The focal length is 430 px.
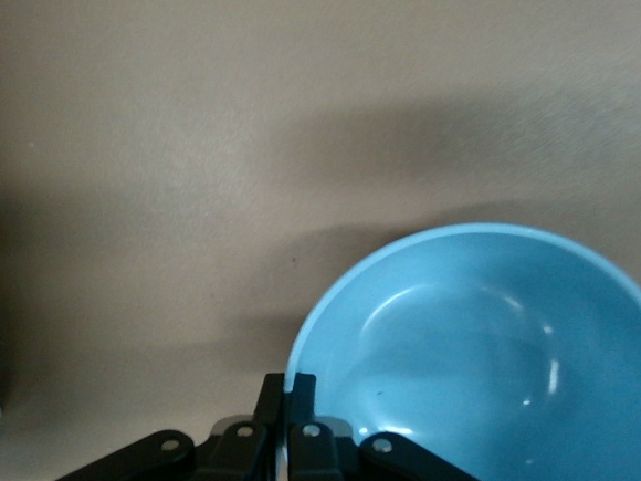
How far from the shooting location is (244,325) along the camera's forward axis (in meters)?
0.191

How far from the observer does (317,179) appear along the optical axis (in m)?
0.178

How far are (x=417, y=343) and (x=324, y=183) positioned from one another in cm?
7.9

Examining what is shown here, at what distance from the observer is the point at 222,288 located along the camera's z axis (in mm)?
188

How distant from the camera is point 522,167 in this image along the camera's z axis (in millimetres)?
174

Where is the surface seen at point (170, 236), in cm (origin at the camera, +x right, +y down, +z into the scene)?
(-6.5, -0.2, 18.5)

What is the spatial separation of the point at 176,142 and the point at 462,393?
0.162m

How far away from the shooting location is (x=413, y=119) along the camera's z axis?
17.2cm

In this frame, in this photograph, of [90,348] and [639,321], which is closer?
[639,321]

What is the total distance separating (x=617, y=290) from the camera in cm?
14.8

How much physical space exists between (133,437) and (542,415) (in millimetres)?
188

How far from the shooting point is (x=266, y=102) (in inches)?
6.82

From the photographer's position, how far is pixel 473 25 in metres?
0.165

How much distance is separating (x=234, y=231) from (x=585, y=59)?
154mm

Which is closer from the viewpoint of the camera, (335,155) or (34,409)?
(335,155)

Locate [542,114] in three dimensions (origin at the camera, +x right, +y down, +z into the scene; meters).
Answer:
(0.087, -0.050, 0.170)

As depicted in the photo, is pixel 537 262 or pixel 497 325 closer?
pixel 537 262

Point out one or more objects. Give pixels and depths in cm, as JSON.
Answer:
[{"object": "blue bowl", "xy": [490, 359], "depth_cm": 18.2}]
